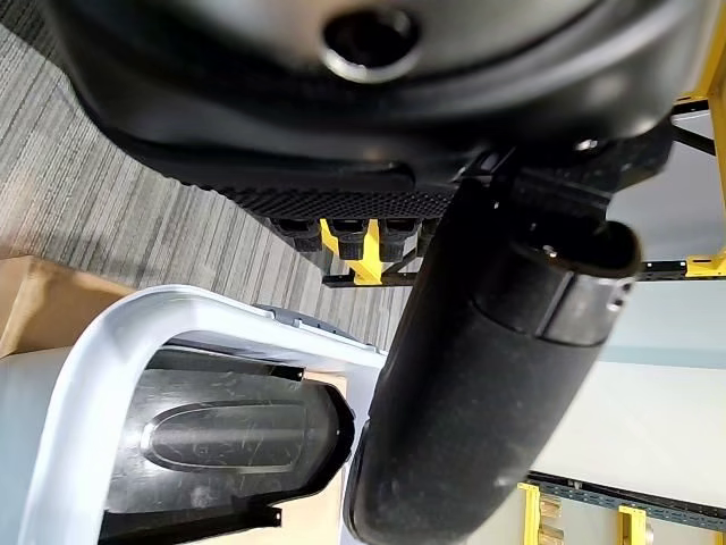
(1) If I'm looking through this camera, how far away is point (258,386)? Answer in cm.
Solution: About 32.4 centimetres.
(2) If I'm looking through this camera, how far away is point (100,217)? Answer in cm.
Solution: I'd estimate 53.3 centimetres.
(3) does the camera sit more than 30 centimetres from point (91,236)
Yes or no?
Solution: Yes.
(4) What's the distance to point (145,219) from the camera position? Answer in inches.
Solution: The camera is 23.3 inches from point (145,219).
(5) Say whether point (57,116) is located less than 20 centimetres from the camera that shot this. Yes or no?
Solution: No.
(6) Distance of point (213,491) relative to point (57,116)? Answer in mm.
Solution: approx 563 millimetres
